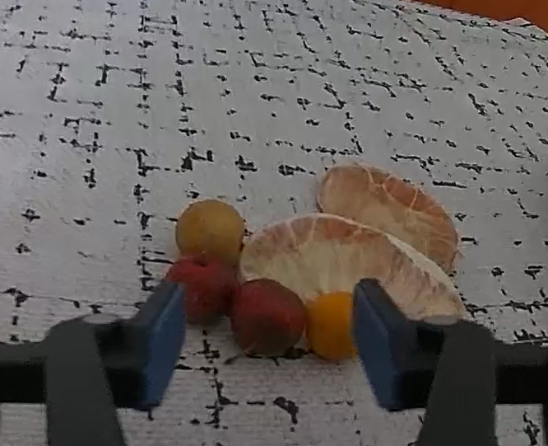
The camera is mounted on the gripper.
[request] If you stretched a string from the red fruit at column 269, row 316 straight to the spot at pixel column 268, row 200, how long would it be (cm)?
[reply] 8.4
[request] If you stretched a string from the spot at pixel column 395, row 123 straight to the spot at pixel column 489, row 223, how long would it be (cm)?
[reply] 8.5
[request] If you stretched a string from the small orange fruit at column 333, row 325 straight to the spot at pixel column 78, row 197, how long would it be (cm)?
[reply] 11.3
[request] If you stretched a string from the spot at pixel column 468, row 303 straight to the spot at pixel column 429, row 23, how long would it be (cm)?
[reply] 33.9
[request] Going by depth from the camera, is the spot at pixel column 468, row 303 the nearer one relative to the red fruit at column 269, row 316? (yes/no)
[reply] No.
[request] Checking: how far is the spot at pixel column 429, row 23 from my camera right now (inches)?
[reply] 20.0
